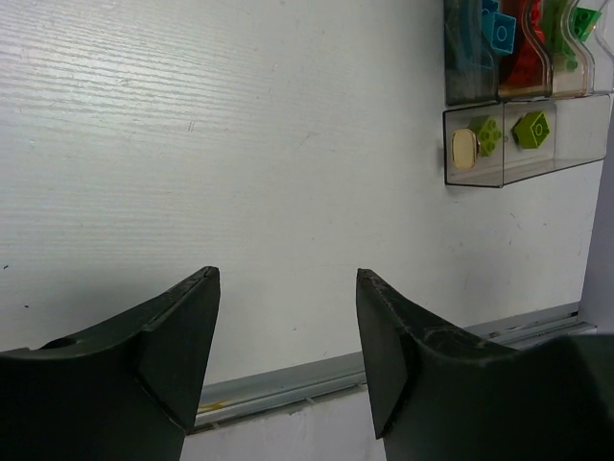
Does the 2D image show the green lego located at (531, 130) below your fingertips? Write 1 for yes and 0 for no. 0
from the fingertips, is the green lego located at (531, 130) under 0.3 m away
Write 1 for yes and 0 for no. 0
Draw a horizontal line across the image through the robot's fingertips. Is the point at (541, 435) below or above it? below
